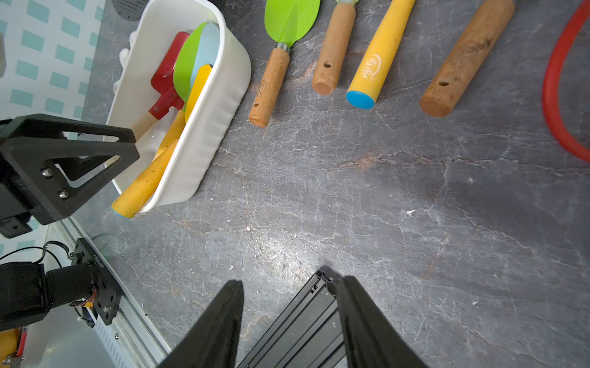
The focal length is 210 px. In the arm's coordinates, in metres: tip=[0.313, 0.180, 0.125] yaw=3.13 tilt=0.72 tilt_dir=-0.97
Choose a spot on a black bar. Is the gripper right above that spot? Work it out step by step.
Black bar: pixel (306, 318)
Spot straight below the gripper: (346, 246)
Offset right in the image ≈ -0.035 m
Offset up in the image ≈ -0.063 m
Image right, in the arm's axes = (cos(yaw), sin(yaw)) = (cos(3.13), sin(3.13)) = (-1.000, 0.012)
Image up, in the arm's axes = (-sin(yaw), cos(yaw)) = (-0.012, -1.000)
Move = offset right · image right + offset up · image up = -0.035 · (-1.000, 0.012) + (-0.063) · (-0.012, -1.000) = (0.036, 0.063) m
Goal = tip + move = (0.313, 0.180) + (0.036, 0.063) = (0.349, 0.243) m
Length of the move = √(0.036² + 0.063²) = 0.073 m
Lined up (within 0.02 m)? 0.073 ≥ 0.02, so no
